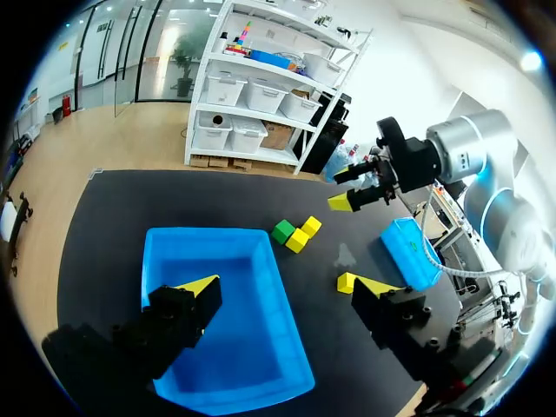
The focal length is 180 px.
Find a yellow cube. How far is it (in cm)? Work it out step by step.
Position in the image: (298, 239)
Edges: (291, 249), (304, 232)
Apparent span = √((304 − 291)² + (249 − 232)²) = 21 px
Actual span ≈ 4.1 cm
Depth = focal length × actual span / apparent span = 180 × 4.1 / 21 = 35.1 cm
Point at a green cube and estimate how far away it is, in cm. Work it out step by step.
Position in the image: (282, 230)
Edges: (275, 238), (290, 223)
Apparent span = √((290 − 275)² + (238 − 223)²) = 21 px
Actual span ≈ 4.1 cm
Depth = focal length × actual span / apparent span = 180 × 4.1 / 21 = 35.1 cm
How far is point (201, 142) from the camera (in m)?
1.339
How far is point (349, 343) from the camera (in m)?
0.251
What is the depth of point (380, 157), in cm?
29.3
